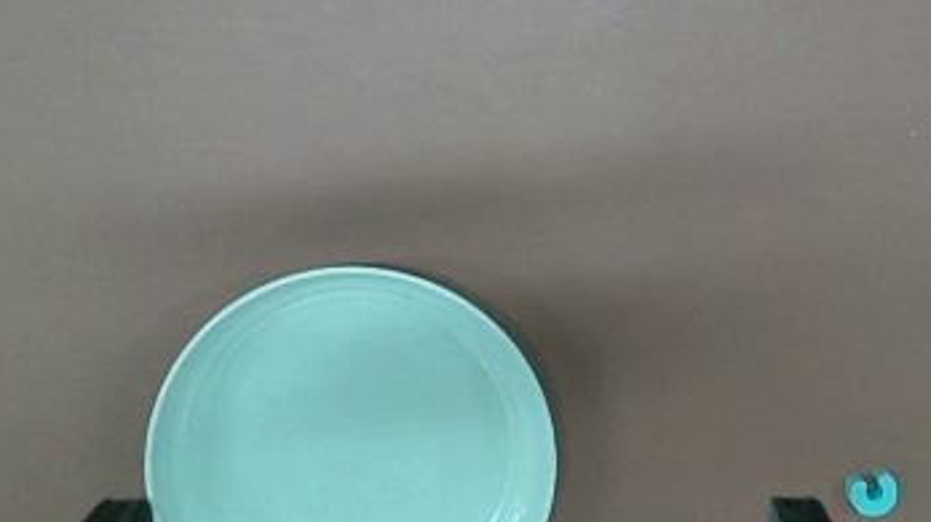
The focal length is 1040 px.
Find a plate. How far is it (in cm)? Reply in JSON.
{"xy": [351, 451], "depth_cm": 52.0}
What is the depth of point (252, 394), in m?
0.514
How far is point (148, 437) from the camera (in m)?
0.494
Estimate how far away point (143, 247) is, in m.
0.512
